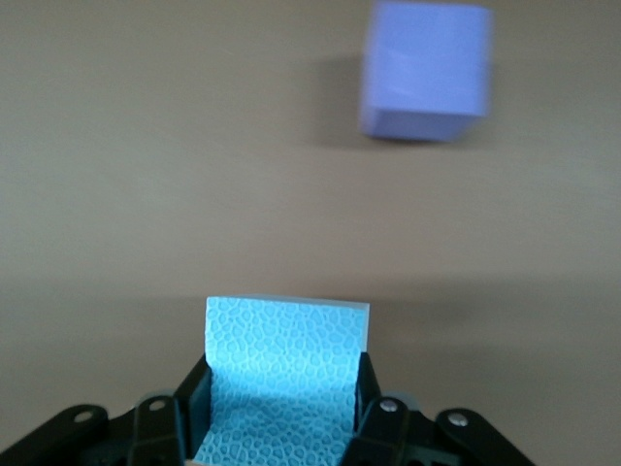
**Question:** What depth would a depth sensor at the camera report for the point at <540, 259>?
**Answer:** roughly 10.4 inches

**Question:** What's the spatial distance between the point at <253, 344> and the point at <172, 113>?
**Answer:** roughly 7.9 inches

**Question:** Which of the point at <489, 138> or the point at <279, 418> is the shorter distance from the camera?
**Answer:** the point at <279, 418>

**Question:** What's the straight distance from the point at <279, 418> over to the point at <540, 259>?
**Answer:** roughly 8.7 inches

